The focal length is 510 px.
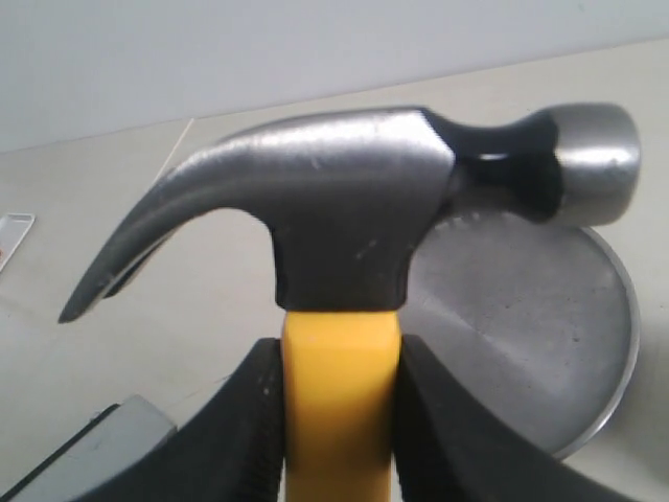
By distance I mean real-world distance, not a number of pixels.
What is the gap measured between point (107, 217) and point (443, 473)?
0.870m

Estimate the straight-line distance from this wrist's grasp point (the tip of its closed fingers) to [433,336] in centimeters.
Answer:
27.5

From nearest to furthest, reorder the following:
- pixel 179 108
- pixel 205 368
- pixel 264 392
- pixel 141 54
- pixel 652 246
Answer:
pixel 264 392
pixel 652 246
pixel 205 368
pixel 141 54
pixel 179 108

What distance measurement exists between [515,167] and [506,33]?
1.410 ft

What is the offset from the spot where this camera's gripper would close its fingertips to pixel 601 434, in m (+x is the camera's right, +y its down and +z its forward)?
(0.150, 0.081, 0.173)

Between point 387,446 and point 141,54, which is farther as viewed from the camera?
point 141,54

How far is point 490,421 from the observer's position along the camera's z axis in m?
0.081

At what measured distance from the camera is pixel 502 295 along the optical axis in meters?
0.370

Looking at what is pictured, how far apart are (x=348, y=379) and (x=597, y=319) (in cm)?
27.0

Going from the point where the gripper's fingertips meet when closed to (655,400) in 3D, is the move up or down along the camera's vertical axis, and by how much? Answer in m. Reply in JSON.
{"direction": "down", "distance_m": 0.059}

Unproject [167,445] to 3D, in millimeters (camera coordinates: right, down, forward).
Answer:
(-24, 31, 75)

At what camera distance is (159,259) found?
0.682 m

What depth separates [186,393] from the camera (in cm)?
51.4

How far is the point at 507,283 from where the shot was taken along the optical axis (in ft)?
1.219

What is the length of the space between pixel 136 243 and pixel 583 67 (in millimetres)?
451

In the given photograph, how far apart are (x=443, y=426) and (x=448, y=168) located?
43mm

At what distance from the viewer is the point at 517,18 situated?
449mm

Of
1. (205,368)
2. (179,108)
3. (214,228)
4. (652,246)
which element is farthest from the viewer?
(179,108)

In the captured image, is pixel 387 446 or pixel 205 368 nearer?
pixel 387 446

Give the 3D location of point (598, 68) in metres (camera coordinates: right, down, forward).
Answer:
(0.222, -0.136, 0.435)

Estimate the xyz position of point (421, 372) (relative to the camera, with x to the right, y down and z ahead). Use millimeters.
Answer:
(17, 26, 96)

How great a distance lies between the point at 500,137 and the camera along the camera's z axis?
0.308 ft

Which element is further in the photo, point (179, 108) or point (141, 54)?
point (179, 108)

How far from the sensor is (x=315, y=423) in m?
0.106

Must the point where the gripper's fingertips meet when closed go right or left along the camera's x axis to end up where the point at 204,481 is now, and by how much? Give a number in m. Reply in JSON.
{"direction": "left", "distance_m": 0.018}

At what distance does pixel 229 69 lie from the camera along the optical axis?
2.271ft

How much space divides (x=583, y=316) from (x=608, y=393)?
54mm
